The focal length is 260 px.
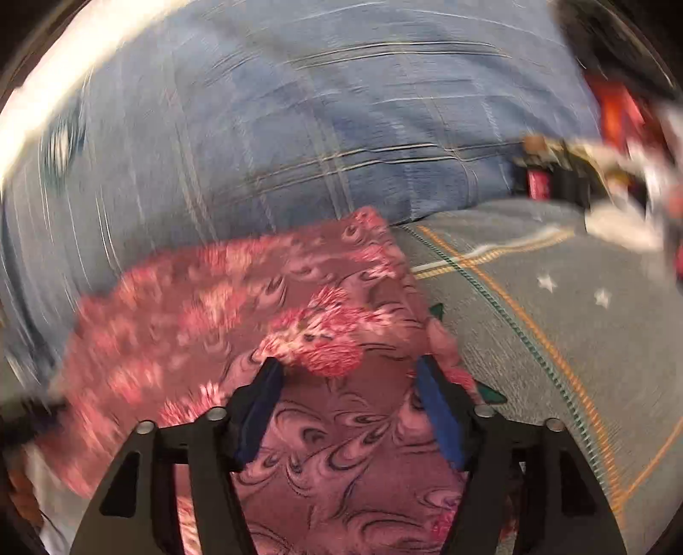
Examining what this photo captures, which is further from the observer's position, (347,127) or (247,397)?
(347,127)

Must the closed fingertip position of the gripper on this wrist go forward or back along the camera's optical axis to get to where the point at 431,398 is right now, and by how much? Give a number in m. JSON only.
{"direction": "back", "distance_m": 0.041}

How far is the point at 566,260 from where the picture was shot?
16.6 centimetres

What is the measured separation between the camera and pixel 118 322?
0.21m

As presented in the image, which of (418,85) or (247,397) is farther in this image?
(418,85)

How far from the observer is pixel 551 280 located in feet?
0.51

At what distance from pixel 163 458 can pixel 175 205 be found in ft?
0.94

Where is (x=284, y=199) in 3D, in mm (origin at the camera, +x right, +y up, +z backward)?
(-63, 96, -265)

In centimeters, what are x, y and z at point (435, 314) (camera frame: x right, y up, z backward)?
(6.1, -1.7, -16.5)

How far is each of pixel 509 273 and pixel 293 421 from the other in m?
0.18

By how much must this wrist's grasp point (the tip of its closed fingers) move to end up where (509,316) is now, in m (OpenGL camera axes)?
(0.108, 0.018, -0.018)

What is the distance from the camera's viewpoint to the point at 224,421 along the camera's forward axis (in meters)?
0.07

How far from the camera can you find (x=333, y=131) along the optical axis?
9.23 inches

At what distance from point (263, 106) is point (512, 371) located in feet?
1.03

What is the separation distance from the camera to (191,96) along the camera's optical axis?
0.20m

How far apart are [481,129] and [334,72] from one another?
7.04 inches

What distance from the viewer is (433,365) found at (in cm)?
9.9

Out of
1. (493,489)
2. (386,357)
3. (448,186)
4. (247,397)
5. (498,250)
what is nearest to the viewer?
(493,489)

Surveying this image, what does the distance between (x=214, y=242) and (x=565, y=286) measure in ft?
1.15

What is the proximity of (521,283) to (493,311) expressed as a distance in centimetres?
3.9

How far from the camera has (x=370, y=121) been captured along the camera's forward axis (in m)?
0.23

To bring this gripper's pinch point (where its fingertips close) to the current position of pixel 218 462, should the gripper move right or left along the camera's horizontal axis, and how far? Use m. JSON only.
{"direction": "left", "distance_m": 0.033}

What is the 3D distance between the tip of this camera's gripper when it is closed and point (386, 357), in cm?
2.2

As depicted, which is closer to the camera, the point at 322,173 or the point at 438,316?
the point at 438,316

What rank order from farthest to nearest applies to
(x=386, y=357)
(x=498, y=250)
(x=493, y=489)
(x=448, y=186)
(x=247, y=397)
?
1. (x=448, y=186)
2. (x=498, y=250)
3. (x=386, y=357)
4. (x=247, y=397)
5. (x=493, y=489)

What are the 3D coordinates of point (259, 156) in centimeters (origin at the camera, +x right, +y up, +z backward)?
(-8.8, 13.9, -24.1)

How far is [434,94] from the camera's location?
217mm
